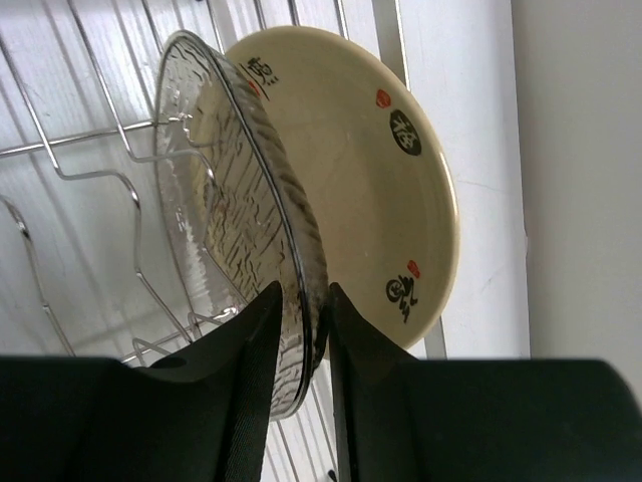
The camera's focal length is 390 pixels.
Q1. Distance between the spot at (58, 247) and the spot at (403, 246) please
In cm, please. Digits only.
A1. 17.1

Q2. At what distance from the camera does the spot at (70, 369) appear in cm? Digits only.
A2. 3.3

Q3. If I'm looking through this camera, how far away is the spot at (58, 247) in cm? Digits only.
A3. 19.7

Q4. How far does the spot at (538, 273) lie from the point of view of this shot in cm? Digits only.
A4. 45.4

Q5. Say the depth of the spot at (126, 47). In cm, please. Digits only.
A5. 20.0

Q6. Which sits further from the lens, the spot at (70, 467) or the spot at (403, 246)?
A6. spot at (403, 246)

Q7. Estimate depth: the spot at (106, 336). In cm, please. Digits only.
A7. 21.6

